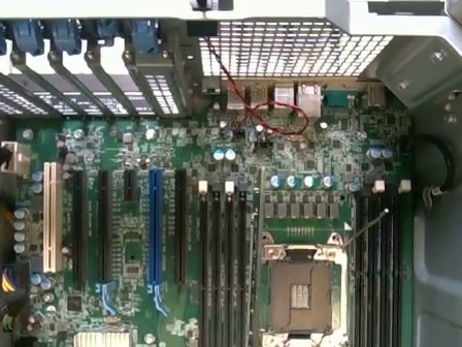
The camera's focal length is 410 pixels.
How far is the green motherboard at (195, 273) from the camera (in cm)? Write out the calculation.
Physical size ~ 30.4 cm
Endpoints: (31, 289), (410, 253)
Apparent size = sqrt((410 - 31)**2 + (289 - 253)**2) = 381 px
Depth = focal length * physical size / apparent size = 410 * 30.4 / 381 = 32.7 cm
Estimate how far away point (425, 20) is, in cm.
19.2
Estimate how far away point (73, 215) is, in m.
0.321
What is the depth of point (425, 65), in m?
0.225
